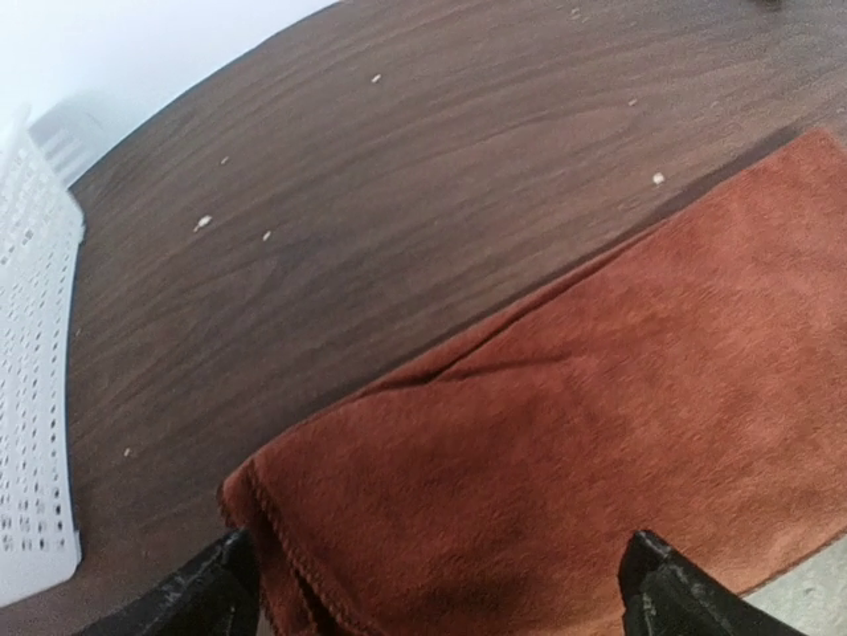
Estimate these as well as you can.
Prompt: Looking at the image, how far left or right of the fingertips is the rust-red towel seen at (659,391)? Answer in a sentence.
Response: With respect to the gripper tips, the lateral displacement of the rust-red towel seen at (659,391) is 3.1 inches right.

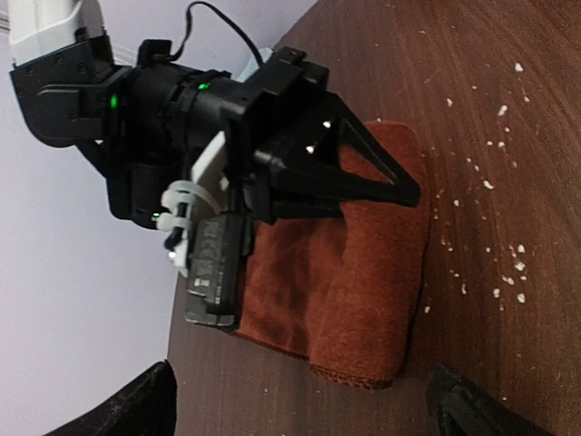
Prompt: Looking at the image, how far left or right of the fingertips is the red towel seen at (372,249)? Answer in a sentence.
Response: With respect to the gripper tips, the lateral displacement of the red towel seen at (372,249) is 1.3 inches right.

